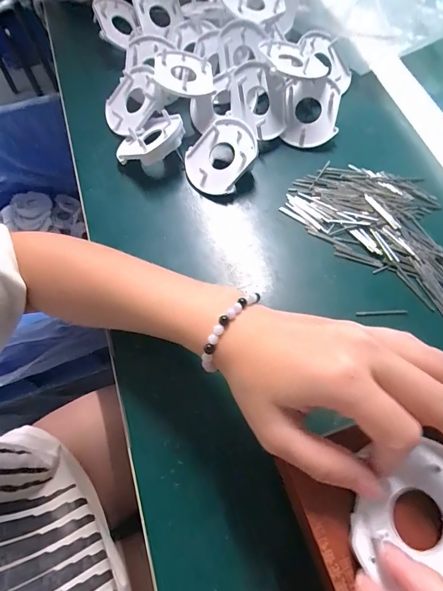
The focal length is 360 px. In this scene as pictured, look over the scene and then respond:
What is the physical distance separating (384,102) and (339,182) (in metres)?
0.139

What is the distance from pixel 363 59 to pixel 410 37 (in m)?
0.106

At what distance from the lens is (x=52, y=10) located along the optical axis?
48.0cm

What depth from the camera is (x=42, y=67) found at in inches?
46.16

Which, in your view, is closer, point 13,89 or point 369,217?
point 369,217

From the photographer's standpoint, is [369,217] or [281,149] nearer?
[369,217]

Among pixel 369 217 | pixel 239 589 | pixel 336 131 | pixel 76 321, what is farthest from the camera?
pixel 336 131

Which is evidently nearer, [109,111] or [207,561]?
[207,561]

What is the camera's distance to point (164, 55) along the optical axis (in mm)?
360

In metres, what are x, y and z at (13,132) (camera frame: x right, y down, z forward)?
(-0.362, -0.284, 0.626)

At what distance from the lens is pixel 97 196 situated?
1.135 ft

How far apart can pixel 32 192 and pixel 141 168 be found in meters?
0.513

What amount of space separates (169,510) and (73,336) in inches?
13.41

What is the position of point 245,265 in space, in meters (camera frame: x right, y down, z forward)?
(0.020, -0.026, 0.309)

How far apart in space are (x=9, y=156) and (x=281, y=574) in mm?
731

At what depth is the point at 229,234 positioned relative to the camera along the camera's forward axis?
32.1 centimetres

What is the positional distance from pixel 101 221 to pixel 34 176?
47.6 cm

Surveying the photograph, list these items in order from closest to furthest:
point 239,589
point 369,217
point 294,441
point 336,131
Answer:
point 294,441 < point 239,589 < point 369,217 < point 336,131

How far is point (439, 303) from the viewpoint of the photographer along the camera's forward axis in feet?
0.968

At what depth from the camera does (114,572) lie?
0.341 metres

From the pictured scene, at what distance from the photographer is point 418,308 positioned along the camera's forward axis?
0.294 meters

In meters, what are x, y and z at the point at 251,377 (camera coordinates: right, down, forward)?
(0.014, 0.040, 0.174)

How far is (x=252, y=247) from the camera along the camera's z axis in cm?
31.6
